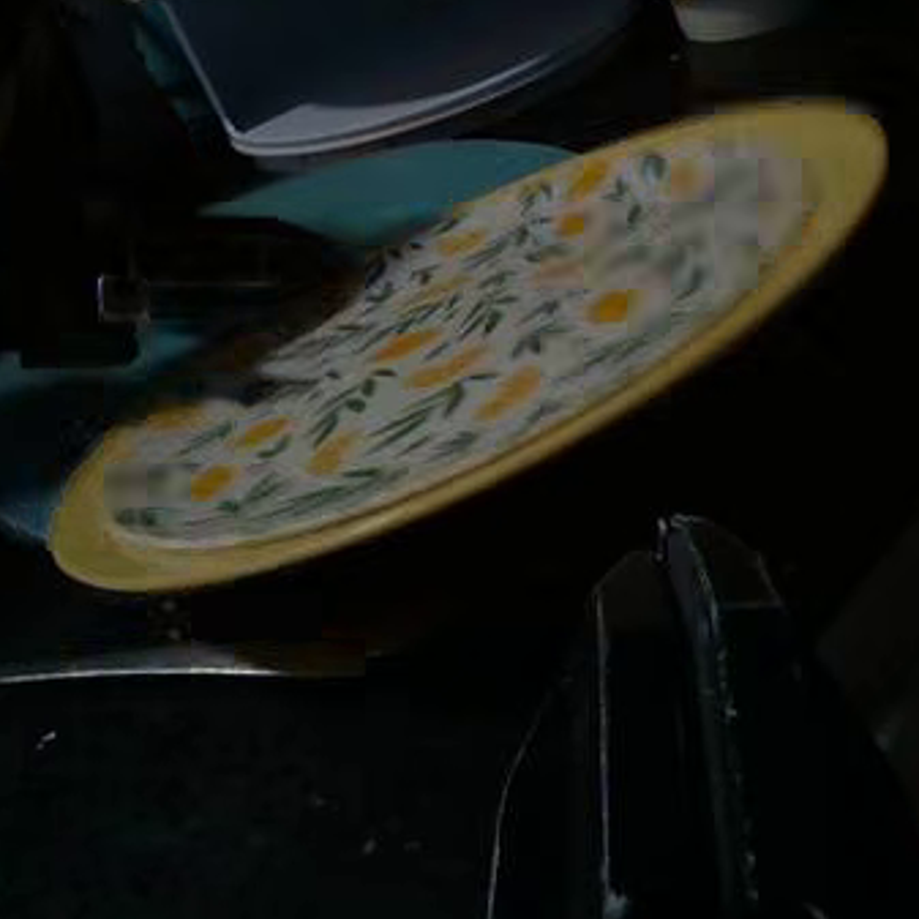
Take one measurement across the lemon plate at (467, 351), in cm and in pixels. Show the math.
True span: about 21.1 cm
Edge pixels: (66, 571), (880, 127)
Span in pixels = sqrt((880 - 66)^2 + (571 - 127)^2) = 927 px
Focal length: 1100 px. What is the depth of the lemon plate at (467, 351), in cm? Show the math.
Distance from the camera = focal length * true span / span in pixels = 1100 * 21.1 / 927 = 25.0 cm
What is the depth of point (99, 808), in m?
0.204
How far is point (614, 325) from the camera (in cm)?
25.4
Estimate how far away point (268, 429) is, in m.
0.276
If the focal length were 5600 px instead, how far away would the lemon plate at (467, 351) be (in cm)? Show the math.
Distance from the camera = focal length * true span / span in pixels = 5600 * 21.1 / 927 = 127.5 cm
